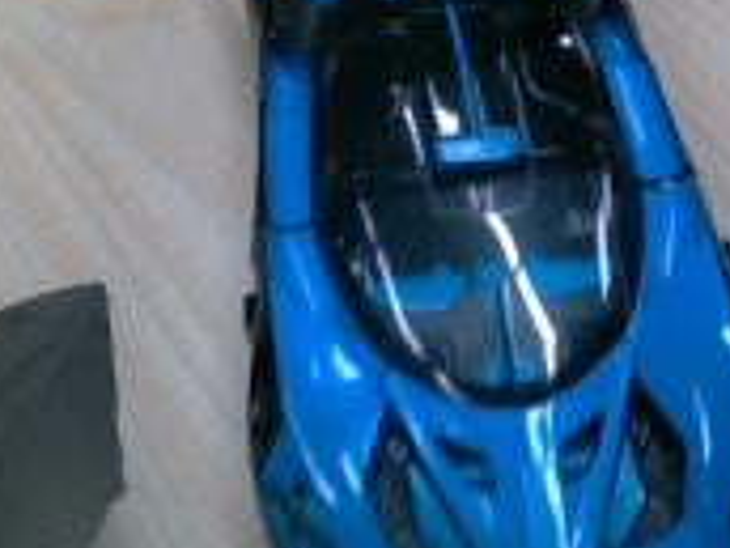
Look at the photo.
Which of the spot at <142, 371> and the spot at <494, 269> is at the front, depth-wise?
The spot at <494, 269>.
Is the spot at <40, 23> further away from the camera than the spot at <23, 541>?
Yes.
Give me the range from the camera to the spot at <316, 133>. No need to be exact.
14 centimetres.
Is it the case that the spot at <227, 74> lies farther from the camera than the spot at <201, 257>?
Yes.
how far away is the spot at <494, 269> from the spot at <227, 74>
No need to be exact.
9 centimetres.
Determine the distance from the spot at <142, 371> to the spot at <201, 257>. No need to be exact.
2 centimetres.
